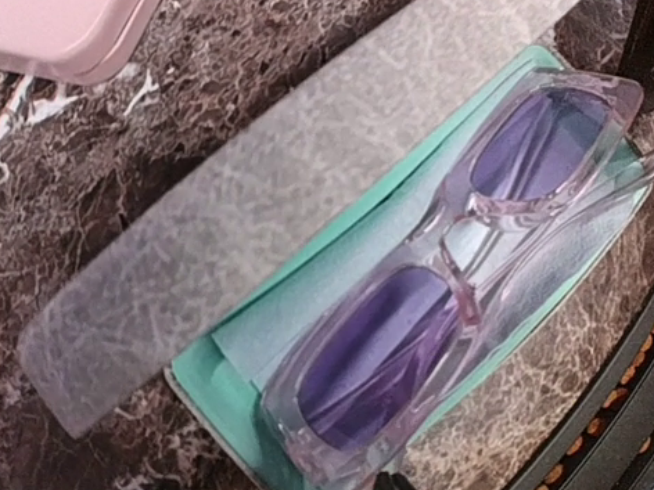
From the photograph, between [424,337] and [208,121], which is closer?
[424,337]

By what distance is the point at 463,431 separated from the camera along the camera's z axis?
0.14 metres

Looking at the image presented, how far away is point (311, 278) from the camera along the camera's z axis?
0.423 feet

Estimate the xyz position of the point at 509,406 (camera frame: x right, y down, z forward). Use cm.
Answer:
(6.0, 5.2, 14.1)

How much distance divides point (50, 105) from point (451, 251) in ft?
0.46

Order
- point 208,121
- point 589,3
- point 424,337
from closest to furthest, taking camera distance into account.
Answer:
point 424,337, point 208,121, point 589,3

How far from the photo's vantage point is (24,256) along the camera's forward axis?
0.441 ft

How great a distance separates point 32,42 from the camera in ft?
0.38

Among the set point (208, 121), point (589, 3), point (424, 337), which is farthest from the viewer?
point (589, 3)

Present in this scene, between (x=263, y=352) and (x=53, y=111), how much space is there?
11.0 cm

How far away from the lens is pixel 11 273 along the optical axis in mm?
133

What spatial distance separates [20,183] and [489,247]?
15.1 cm

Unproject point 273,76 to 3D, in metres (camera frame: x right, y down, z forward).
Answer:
(-0.017, -0.055, 0.150)

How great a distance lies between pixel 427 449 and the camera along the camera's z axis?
0.14 meters

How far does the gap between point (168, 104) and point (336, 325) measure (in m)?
0.09

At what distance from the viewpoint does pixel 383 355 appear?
0.407 ft

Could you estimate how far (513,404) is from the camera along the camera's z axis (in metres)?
0.14

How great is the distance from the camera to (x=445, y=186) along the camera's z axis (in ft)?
0.43

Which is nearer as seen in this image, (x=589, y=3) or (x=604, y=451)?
(x=604, y=451)

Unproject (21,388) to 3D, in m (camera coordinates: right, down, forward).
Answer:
(-0.099, 0.048, 0.129)

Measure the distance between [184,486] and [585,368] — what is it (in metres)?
0.14

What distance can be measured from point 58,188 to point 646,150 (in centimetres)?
21.8

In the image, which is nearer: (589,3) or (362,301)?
(362,301)
